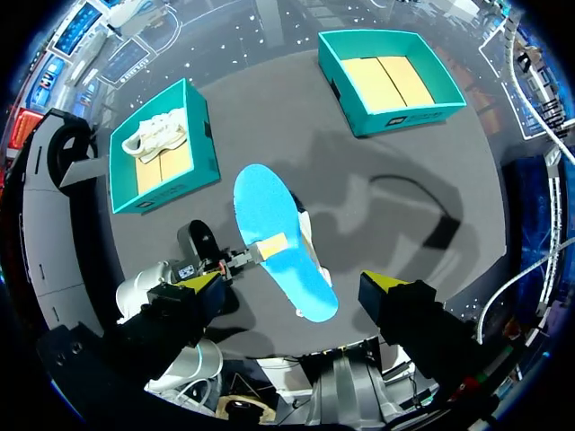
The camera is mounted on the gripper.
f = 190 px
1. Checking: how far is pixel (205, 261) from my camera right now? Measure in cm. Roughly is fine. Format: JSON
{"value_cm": 21}
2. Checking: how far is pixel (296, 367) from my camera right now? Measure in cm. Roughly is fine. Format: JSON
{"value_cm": 71}
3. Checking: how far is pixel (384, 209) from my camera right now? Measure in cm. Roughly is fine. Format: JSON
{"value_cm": 47}
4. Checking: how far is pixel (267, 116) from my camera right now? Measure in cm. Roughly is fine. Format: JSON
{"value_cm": 51}
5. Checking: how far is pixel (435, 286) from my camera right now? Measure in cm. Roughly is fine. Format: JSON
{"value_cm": 45}
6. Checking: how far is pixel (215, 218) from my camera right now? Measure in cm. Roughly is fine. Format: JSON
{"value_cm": 52}
